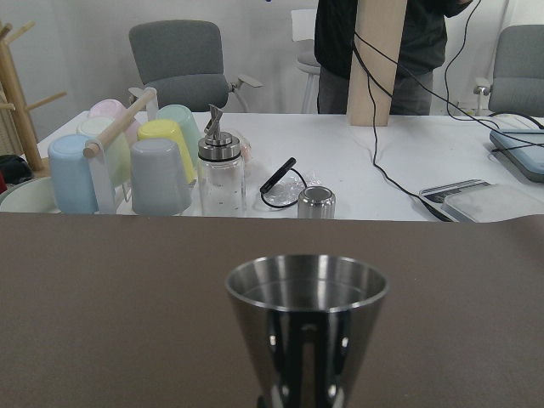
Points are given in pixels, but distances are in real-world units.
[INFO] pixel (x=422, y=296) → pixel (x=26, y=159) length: 29.4 inches
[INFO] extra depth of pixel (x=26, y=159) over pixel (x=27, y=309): 16.7 inches
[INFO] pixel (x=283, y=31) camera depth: 82.5 inches
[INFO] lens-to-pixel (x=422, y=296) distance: 13.6 inches
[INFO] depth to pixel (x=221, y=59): 77.3 inches
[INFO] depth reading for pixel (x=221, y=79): 77.8 inches
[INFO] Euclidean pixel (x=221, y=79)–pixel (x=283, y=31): 17.5 inches
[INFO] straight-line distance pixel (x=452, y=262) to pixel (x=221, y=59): 71.4 inches
